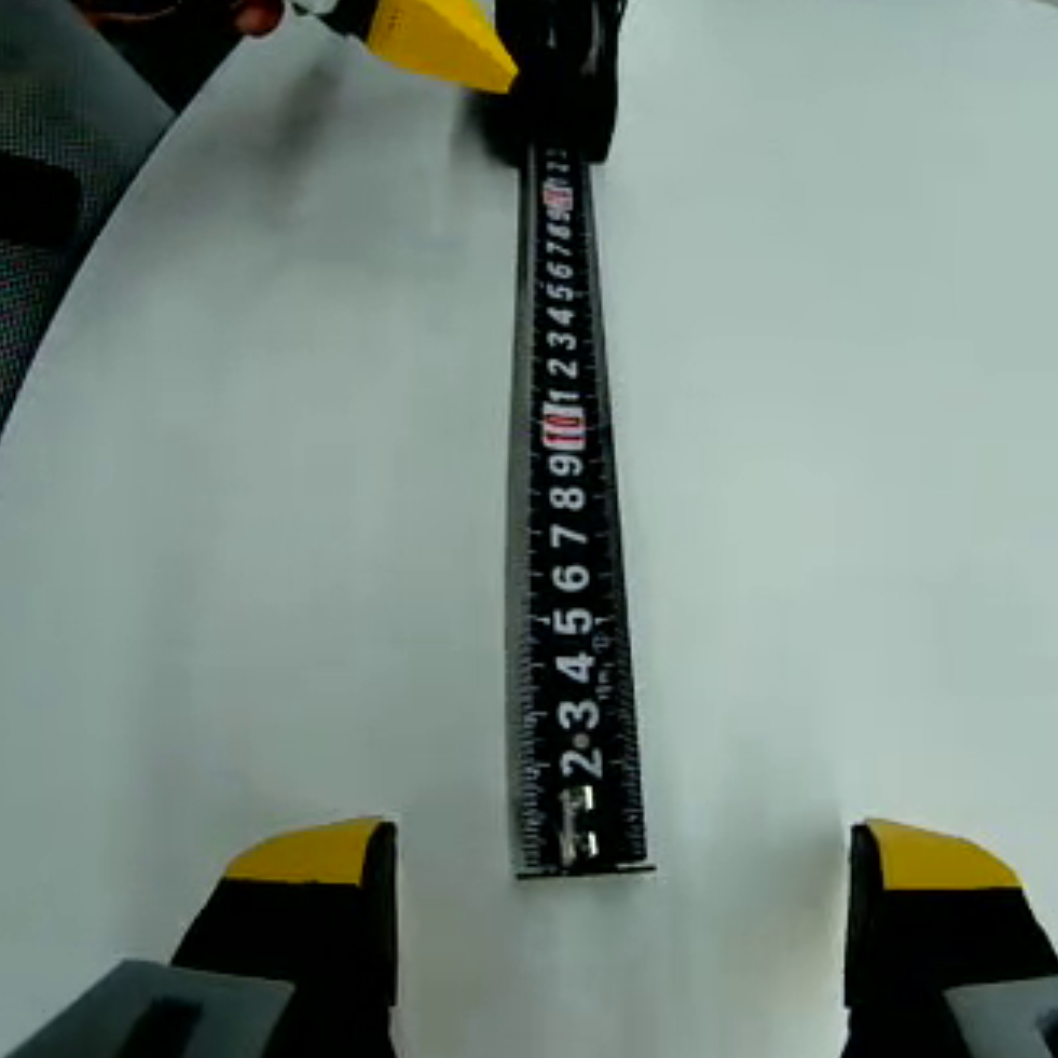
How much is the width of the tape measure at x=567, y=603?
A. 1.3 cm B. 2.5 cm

B

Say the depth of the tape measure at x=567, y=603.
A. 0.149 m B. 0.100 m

A

